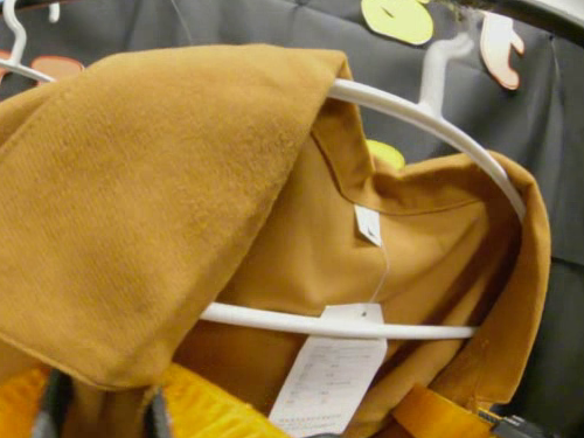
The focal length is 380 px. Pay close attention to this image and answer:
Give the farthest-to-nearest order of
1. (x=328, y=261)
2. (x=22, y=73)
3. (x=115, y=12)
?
(x=115, y=12), (x=22, y=73), (x=328, y=261)

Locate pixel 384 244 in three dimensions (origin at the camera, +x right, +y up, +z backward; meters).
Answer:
(0.042, -0.012, -0.161)

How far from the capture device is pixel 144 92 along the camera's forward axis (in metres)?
0.075

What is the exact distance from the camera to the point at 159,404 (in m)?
0.089

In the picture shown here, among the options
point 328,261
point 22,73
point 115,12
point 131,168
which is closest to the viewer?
point 131,168

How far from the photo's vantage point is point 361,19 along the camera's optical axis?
676mm

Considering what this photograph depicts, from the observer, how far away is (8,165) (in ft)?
0.207

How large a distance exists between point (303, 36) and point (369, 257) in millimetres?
642

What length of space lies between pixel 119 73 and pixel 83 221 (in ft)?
0.135

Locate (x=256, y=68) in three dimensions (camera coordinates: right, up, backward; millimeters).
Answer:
(-6, 43, -90)

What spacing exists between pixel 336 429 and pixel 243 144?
6.88 inches

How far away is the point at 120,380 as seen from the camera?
0.239ft

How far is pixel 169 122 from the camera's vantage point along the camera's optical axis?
0.077m

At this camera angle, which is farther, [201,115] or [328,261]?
[328,261]

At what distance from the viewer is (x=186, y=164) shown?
0.079 meters

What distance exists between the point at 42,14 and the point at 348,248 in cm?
80.3

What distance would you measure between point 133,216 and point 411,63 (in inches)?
30.81

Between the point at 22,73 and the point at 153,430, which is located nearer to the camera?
the point at 153,430

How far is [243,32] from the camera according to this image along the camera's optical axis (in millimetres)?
631

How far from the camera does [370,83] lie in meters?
0.685

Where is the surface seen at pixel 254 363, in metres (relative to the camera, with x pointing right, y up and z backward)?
(-0.010, -0.067, -0.145)

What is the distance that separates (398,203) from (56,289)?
0.149 meters

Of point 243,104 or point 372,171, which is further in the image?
point 372,171
